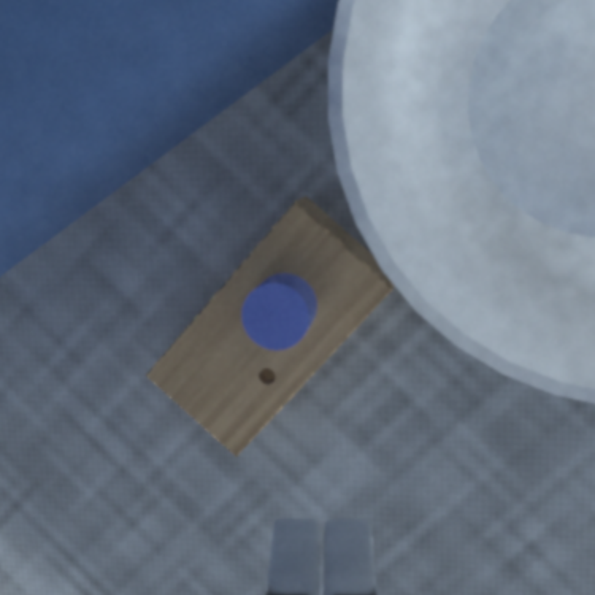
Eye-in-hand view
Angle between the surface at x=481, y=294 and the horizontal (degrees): 60°
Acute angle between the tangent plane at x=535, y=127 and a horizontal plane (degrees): 0°
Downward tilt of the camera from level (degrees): 73°
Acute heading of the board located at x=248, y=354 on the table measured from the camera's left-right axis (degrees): 49°
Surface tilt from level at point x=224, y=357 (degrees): 0°
